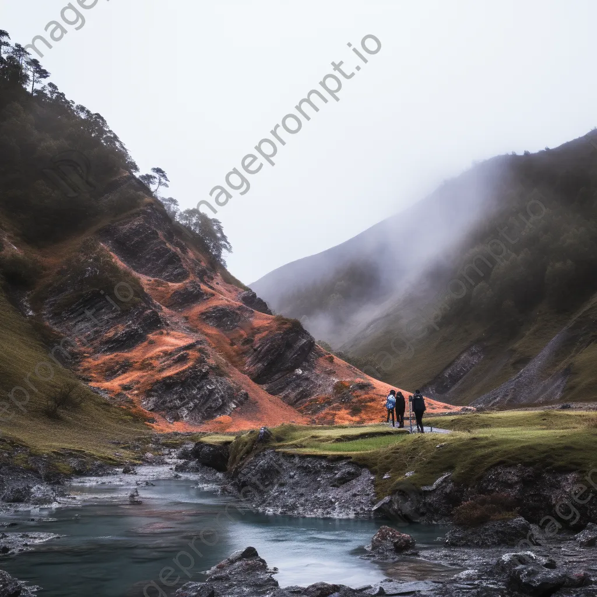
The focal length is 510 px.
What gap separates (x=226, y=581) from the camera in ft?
50.2

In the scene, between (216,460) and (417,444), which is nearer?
(417,444)

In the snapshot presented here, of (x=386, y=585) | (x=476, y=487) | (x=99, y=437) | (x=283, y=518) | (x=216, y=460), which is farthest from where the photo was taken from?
(x=99, y=437)

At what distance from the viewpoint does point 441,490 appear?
21.9 m

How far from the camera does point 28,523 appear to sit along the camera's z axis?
23.2 metres

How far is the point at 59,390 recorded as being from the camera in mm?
62500

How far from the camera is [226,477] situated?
40.5 m

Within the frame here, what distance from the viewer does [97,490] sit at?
115ft

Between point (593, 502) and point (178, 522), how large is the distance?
58.5 feet

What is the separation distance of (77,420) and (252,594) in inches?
2059

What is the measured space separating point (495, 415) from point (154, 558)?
27.8 meters

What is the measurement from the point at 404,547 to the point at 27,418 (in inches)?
1858

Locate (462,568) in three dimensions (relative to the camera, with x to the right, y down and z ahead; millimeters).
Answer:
(4811, 7949, 15109)

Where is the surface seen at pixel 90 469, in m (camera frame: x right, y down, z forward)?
(-17.28, 14.14, 42.59)

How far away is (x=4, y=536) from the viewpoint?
19906mm

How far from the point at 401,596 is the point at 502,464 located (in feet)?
31.7

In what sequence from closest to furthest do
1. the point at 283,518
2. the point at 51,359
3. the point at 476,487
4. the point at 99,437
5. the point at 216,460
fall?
the point at 476,487 → the point at 283,518 → the point at 216,460 → the point at 99,437 → the point at 51,359

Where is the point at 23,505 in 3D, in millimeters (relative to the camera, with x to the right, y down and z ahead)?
(-15017, 11267, 28000)

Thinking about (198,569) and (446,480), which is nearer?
(198,569)

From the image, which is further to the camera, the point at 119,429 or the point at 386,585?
the point at 119,429

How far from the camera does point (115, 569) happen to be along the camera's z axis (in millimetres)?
17047

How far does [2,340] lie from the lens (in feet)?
238

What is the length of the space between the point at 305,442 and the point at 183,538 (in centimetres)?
1308
